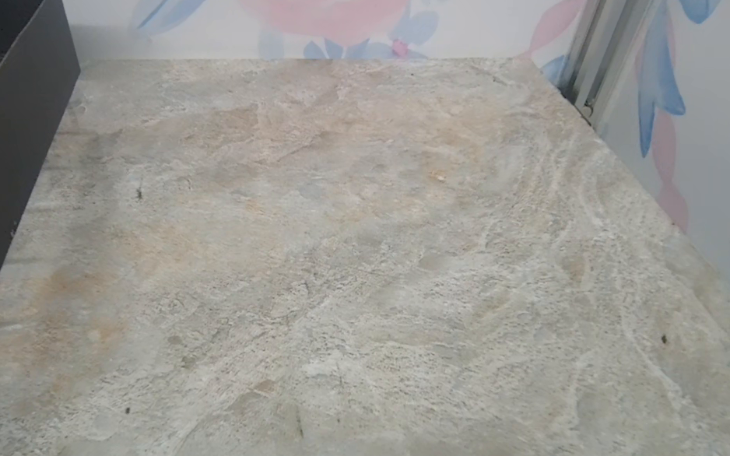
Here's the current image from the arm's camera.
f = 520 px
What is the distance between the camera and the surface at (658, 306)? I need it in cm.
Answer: Looks like 26.6 centimeters.
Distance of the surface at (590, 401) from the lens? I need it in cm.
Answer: 22.0 centimeters or so.
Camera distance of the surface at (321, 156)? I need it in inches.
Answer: 13.1 inches, roughly.
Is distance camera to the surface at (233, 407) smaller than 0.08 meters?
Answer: No.
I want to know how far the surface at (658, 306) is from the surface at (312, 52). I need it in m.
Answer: approx 0.301 meters
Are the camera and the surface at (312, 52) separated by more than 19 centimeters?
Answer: Yes.
